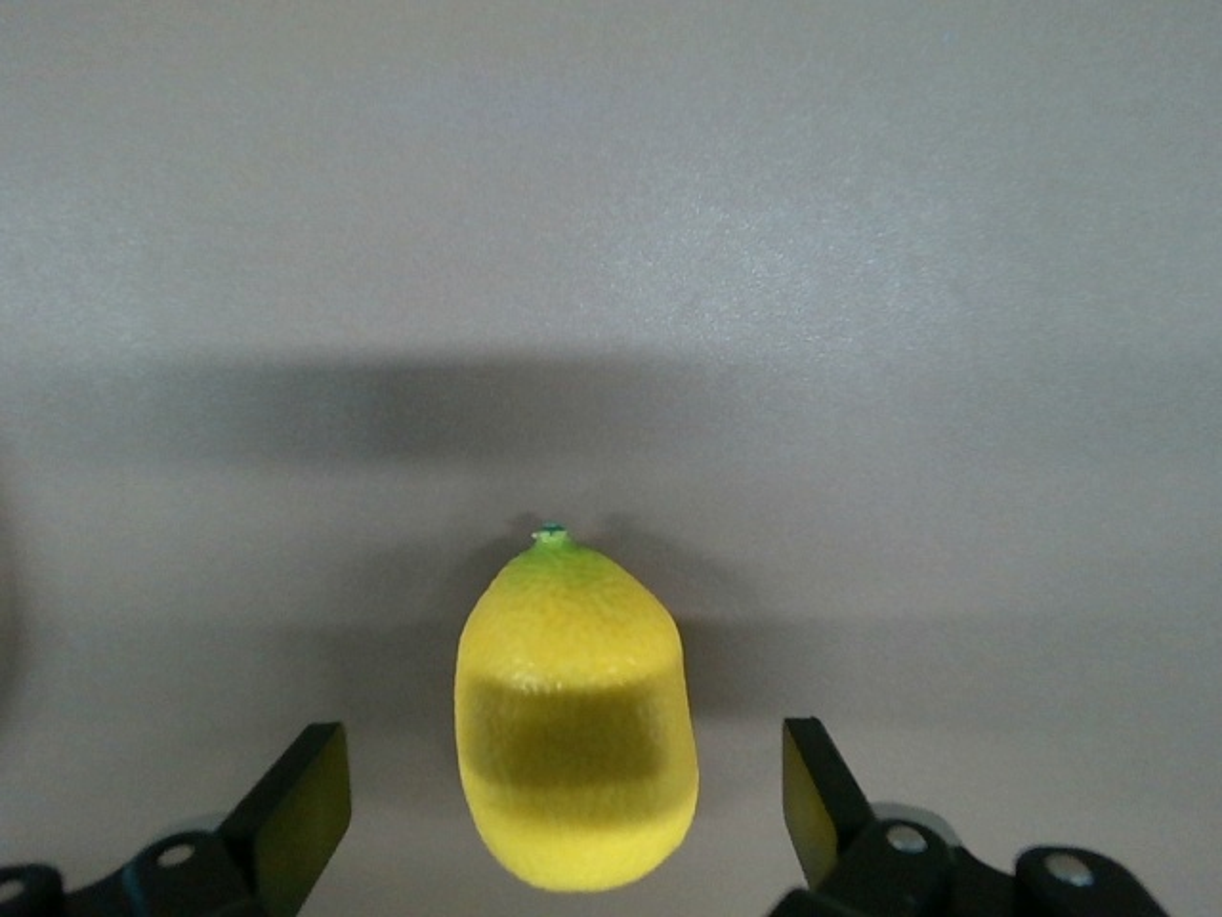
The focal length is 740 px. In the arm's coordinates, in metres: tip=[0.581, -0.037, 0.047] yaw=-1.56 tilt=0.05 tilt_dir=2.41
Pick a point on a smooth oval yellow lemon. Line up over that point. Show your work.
Smooth oval yellow lemon: pixel (577, 715)
Where the gripper would land: (566, 730)
Offset right in the image ~ 0.002 m
Offset up in the image ~ 0.004 m
Image right, in the arm's axes = (cos(yaw), sin(yaw)) = (cos(-1.56), sin(-1.56)) = (0.011, -1.000)
Image up, in the arm's axes = (-sin(yaw), cos(yaw)) = (1.000, 0.011)
Move = offset right * image right + offset up * image up = 0.002 * (0.011, -1.000) + 0.004 * (1.000, 0.011) = (0.004, -0.002) m
Target = tip + move = (0.581, -0.037) + (0.004, -0.002) = (0.585, -0.039) m
Length of the move = sqrt(0.004**2 + (-0.002)**2) = 0.004 m
Already lined up (within 0.02 m)? 0.004 < 0.02, so yes
